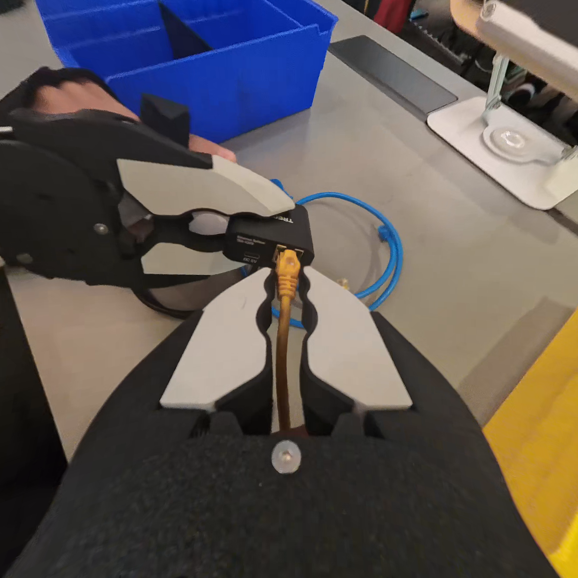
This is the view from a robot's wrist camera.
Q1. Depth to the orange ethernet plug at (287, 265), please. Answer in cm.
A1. Around 13.2 centimeters

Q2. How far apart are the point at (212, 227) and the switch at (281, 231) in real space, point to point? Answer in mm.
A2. Around 85 millimeters

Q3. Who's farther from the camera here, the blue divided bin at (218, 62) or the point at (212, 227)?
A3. The blue divided bin at (218, 62)

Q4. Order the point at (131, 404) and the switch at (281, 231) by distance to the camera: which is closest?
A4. The point at (131, 404)

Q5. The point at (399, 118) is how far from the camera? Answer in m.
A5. Around 0.396 meters

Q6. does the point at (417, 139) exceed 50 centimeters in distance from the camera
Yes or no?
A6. No

